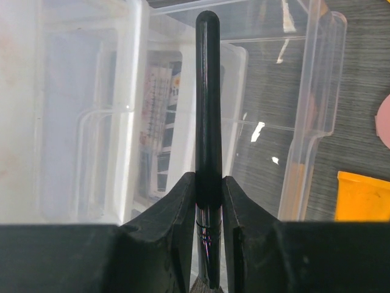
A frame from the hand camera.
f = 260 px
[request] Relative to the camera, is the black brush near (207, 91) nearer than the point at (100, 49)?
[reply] yes
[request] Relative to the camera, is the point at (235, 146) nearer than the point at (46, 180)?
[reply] no
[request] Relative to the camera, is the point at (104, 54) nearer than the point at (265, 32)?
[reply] yes
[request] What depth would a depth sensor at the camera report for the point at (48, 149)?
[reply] 151 mm
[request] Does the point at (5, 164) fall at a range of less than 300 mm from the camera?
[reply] yes
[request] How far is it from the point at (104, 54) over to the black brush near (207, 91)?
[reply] 86 mm
